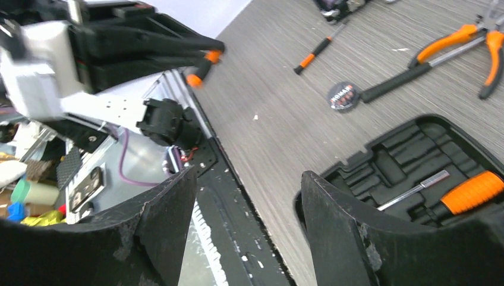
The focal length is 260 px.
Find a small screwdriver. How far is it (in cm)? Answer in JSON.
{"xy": [328, 40], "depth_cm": 51.3}
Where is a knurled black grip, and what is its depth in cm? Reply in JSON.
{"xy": [369, 95], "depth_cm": 42.4}
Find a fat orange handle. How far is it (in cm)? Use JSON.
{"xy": [478, 190], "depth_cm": 29.6}
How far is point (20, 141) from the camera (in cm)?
119.4
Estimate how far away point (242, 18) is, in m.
0.701
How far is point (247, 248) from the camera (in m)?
0.464
